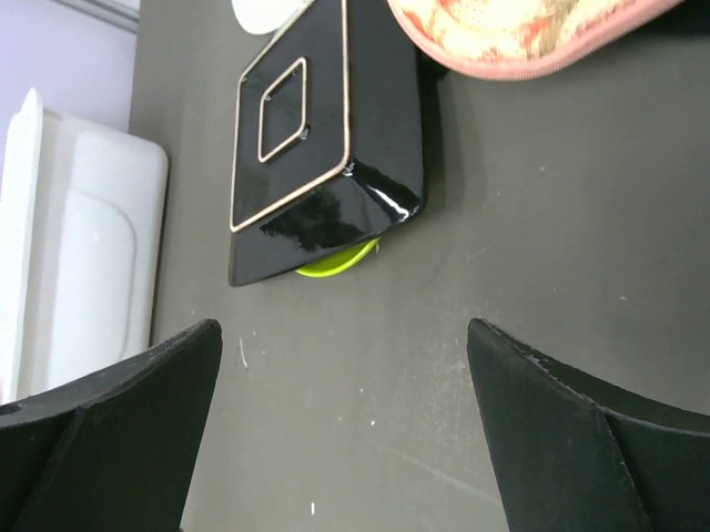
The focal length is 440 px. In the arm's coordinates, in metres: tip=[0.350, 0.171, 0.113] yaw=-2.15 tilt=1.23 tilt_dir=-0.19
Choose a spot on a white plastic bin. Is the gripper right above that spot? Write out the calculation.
White plastic bin: pixel (82, 196)
Where the gripper would land: (485, 336)
Offset right in the picture ≈ -0.411 m
Offset up in the picture ≈ 0.154 m
Picture right, in the arm's axes = (cos(yaw), sin(yaw)) = (cos(-2.15), sin(-2.15)) = (-0.547, -0.837)
Picture up, in the arm's axes = (-sin(yaw), cos(yaw)) = (0.837, -0.547)
Move = offset right * picture right + offset up * picture up = -0.411 * (-0.547, -0.837) + 0.154 * (0.837, -0.547) = (0.354, 0.260) m
New position = tip + move = (0.350, 0.171) + (0.354, 0.260) = (0.704, 0.431) m
Distance to move = sqrt(0.354^2 + 0.260^2) = 0.439 m
Lined up (within 0.02 m)? 0.439 >= 0.02, so no
